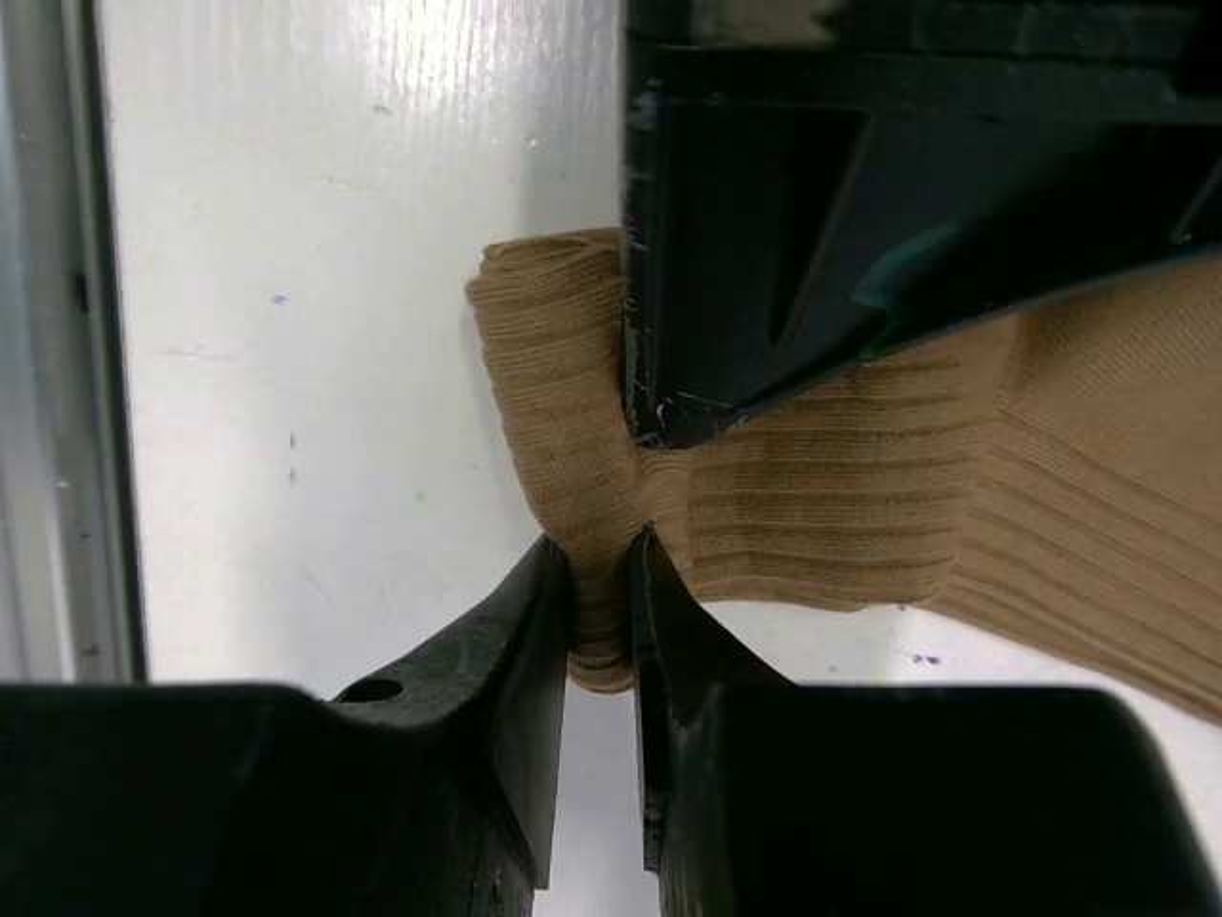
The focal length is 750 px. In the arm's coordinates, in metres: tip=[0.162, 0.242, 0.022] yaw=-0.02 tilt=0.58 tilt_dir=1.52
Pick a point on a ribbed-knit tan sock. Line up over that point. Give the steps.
Ribbed-knit tan sock: pixel (1012, 476)
Where the gripper would land: (599, 548)
Gap right in the image: about 0.088 m
Gap up in the image: about 0.011 m
Image right, in the arm's axes = (cos(yaw), sin(yaw)) = (cos(-0.02), sin(-0.02)) = (1.000, -0.020)
Image up, in the arm's axes = (-sin(yaw), cos(yaw)) = (0.020, 1.000)
Move = gap right * image right + gap up * image up = 0.088 * (1.000, -0.020) + 0.011 * (0.020, 1.000) = (0.088, 0.009) m
Target = tip + move = (0.162, 0.242) + (0.088, 0.009) = (0.250, 0.251) m
Distance to move = sqrt(0.088^2 + 0.009^2) = 0.088 m
Lined up before the move (within 0.02 m)? 0.088 >= 0.02, so no
